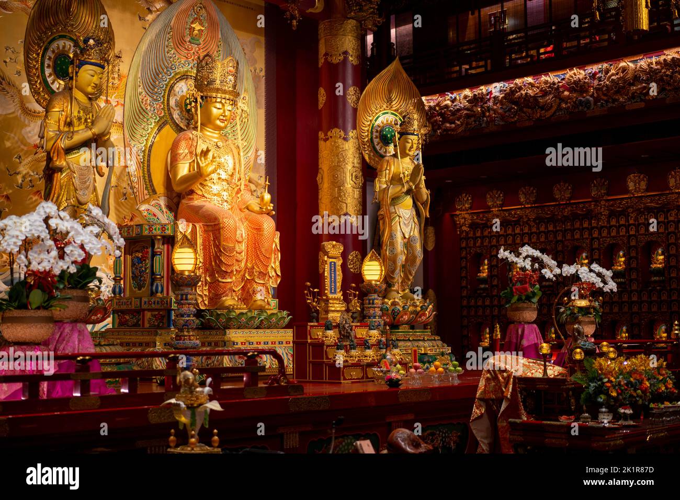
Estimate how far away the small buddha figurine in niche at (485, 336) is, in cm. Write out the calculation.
Opposite edges: (487, 326), (483, 347)
Physical size: about 25.1 cm
Size in pixels = sqrt((487 - 483)^2 + (347 - 326)^2) = 21 px
Focal length: about 920 px
Distance = focal length * physical size / size in pixels = 920 * 25.1 / 21 = 1099.6 cm
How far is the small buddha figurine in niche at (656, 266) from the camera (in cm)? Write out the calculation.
Opposite edges: (659, 246), (656, 281)
Physical size: about 34.9 cm
Size in pixels = sqrt((659 - 656)^2 + (281 - 246)^2) = 35 px
Distance = focal length * physical size / size in pixels = 920 * 34.9 / 35 = 917.4 cm
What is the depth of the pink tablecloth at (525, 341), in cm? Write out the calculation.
Opposite edges: (504, 341), (543, 341)
Physical size: about 27.6 cm
Size in pixels = 543 - 504 = 39 px
Distance = focal length * physical size / size in pixels = 920 * 27.6 / 39 = 651.1 cm
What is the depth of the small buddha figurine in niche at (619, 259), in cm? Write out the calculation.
Opposite edges: (620, 249), (618, 271)
Physical size: about 23.0 cm
Size in pixels = sqrt((620 - 618)^2 + (271 - 249)^2) = 22 px
Distance = focal length * physical size / size in pixels = 920 * 23.0 / 22 = 961.8 cm
